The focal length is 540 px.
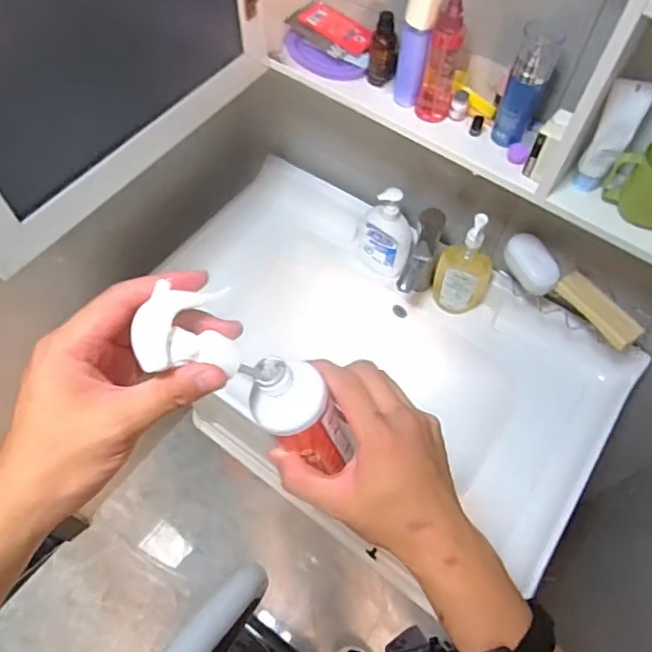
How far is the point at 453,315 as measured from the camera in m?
1.089

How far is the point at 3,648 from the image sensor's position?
1.491 m

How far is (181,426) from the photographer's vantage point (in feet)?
5.898

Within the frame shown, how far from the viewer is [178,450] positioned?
1.777 meters

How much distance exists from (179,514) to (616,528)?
4.096ft

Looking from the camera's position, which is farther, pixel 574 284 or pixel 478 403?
pixel 478 403

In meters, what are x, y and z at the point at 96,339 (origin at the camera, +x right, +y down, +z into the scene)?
(-0.126, 0.007, 0.296)

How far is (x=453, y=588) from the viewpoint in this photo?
0.358 m

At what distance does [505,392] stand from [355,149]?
569 mm

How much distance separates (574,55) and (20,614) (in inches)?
73.16

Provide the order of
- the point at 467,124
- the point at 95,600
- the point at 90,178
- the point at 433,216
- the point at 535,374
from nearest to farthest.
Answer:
1. the point at 90,178
2. the point at 467,124
3. the point at 433,216
4. the point at 535,374
5. the point at 95,600

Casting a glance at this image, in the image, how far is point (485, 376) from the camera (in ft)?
3.421

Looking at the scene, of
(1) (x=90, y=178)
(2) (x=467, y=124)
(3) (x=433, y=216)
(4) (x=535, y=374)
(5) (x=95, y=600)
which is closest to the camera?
(1) (x=90, y=178)

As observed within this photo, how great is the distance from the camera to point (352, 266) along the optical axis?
1132 mm

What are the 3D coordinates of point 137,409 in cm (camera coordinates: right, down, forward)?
(-10.3, 4.6, 29.5)

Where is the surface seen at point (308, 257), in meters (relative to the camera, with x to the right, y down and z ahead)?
(-0.037, -0.146, 1.149)

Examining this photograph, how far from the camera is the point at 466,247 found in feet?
3.071

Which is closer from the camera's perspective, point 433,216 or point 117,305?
point 117,305

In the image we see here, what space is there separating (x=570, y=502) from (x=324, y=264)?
2.091 feet

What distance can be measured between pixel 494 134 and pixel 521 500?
0.566 metres

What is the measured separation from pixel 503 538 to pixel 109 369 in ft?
2.347

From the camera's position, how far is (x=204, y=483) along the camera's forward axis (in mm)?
1765

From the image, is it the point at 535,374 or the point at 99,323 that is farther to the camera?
the point at 535,374
